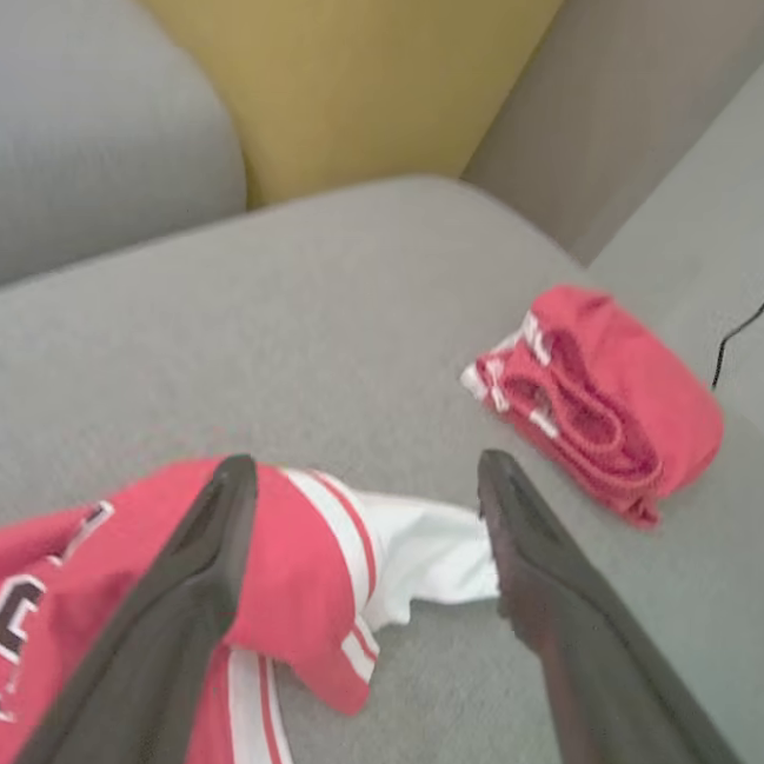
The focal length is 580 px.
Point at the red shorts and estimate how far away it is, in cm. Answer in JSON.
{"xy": [611, 397], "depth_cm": 34.4}
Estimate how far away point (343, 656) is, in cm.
22.2
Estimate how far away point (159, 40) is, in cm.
56.3
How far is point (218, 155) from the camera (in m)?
0.556
